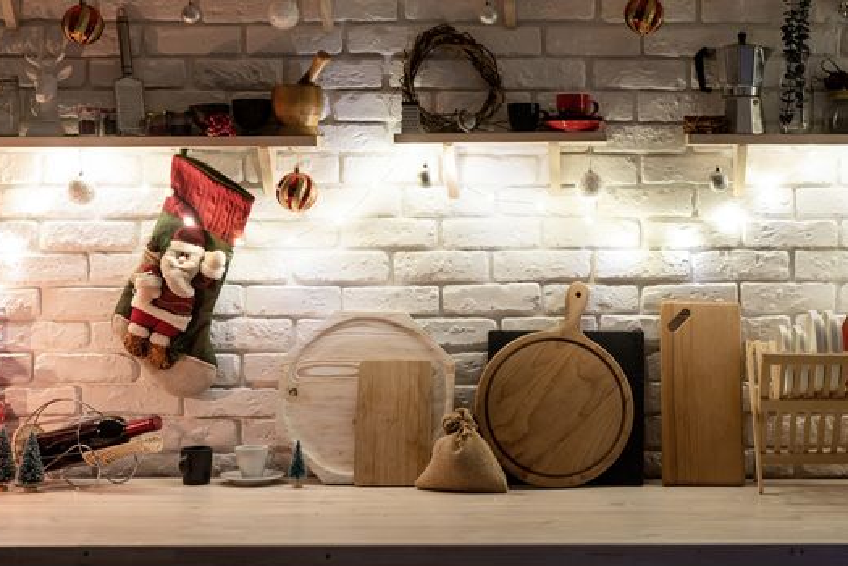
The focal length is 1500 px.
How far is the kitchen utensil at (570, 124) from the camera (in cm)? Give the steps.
Edges: (544, 124), (602, 124)
Real size ≈ 13.3 cm
Apparent size = 602 - 544 = 58 px
Distance from the camera = focal length * real size / apparent size = 1500 * 13.3 / 58 = 344.0 cm
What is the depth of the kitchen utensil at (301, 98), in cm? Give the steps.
Edges: (320, 50), (309, 136)
Real size ≈ 20.0 cm
Apparent size = sqrt((320 - 309)^2 + (136 - 50)^2) = 87 px
Distance from the camera = focal length * real size / apparent size = 1500 * 20.0 / 87 = 344.8 cm
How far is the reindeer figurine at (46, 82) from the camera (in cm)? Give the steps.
Edges: (45, 28), (45, 136)
Real size ≈ 25.7 cm
Apparent size = 136 - 28 = 108 px
Distance from the camera = focal length * real size / apparent size = 1500 * 25.7 / 108 = 356.9 cm
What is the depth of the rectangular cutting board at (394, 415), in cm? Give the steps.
Edges: (394, 359), (394, 486)
Real size ≈ 30.4 cm
Apparent size = 486 - 359 = 127 px
Distance from the camera = focal length * real size / apparent size = 1500 * 30.4 / 127 = 359.1 cm
